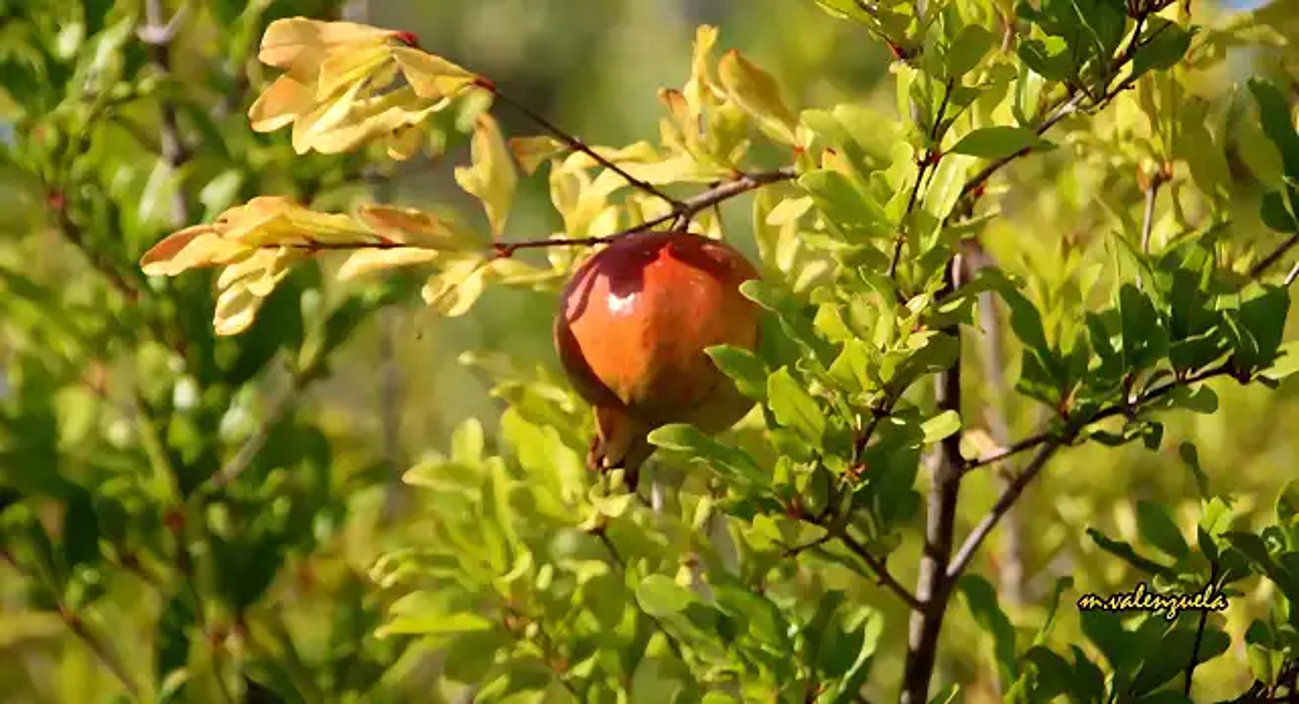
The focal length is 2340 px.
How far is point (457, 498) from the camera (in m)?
1.006
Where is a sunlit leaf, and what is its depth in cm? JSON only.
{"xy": [490, 173], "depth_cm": 89.7}
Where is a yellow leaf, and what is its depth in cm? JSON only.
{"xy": [315, 41], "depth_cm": 81.3}
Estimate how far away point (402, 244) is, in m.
0.840
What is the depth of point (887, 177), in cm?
77.6
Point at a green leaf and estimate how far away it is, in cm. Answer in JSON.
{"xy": [711, 455], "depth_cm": 80.5}
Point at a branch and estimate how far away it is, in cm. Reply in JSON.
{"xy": [536, 244], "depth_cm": 84.5}
